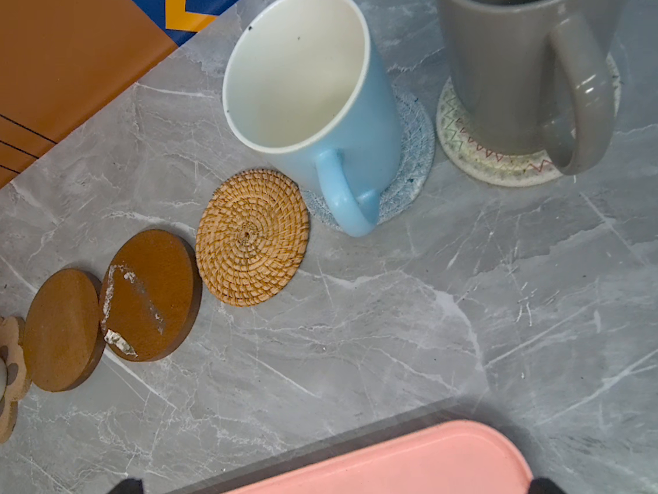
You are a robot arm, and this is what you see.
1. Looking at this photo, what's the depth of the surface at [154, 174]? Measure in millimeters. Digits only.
392
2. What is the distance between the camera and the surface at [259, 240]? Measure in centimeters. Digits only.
31.6
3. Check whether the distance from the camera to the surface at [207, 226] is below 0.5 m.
Yes
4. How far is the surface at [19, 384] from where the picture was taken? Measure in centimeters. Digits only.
39.3
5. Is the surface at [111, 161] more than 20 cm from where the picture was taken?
Yes
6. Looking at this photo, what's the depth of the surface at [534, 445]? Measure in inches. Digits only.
8.2
